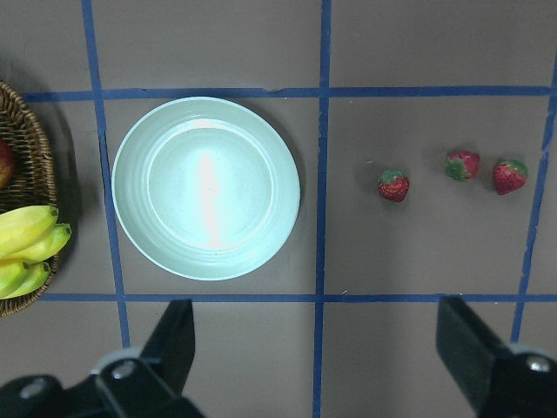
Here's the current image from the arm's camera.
In the pointing direction, the distance still to close between the jaws and the plate at pixel [205, 182] is 11 inches.
The in-plane displacement between the gripper axis and the plate at pixel [205, 182] amounts to 4 inches left and 0 inches up.
